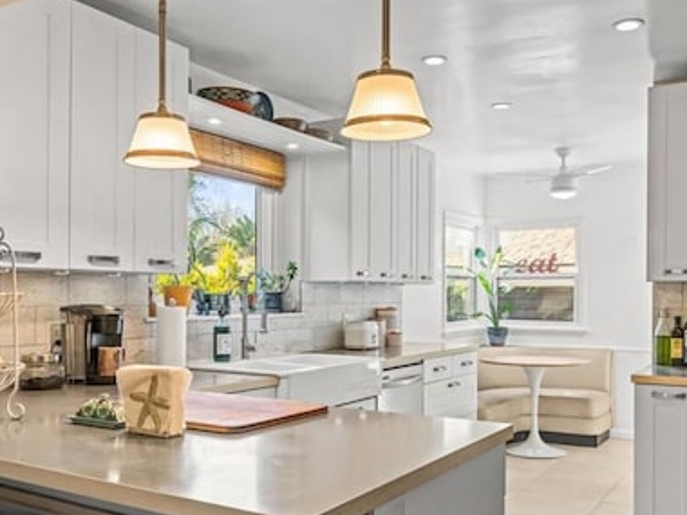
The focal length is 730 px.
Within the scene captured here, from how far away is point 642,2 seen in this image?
3.14 metres

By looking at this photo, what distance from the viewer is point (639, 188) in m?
6.76

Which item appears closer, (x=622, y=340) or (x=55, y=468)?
(x=55, y=468)

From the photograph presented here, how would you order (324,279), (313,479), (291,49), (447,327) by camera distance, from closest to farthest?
(313,479) < (291,49) < (324,279) < (447,327)

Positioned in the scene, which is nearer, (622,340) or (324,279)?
(324,279)

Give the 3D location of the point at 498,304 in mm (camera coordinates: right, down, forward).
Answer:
(1579, 485, 7430)

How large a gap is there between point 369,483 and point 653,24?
2.86 meters

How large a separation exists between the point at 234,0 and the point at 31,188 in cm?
115

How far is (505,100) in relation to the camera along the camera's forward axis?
4660 mm

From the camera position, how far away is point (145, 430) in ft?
5.79

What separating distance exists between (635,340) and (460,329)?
1600 mm

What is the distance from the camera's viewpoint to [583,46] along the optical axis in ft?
12.0

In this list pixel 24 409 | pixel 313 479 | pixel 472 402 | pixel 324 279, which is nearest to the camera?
pixel 313 479

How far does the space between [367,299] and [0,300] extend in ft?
10.2

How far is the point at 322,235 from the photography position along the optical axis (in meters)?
4.68

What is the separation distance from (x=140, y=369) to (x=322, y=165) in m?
3.14

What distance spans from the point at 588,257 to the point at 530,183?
930mm

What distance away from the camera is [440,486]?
1.60 m

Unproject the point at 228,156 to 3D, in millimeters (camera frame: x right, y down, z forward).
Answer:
(-643, -563, 4140)

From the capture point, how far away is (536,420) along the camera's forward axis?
5866mm

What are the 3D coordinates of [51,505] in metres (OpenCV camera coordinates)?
(-0.73, 0.62, 1.78)

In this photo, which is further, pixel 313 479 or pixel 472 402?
pixel 472 402

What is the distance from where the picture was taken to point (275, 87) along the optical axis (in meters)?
4.37
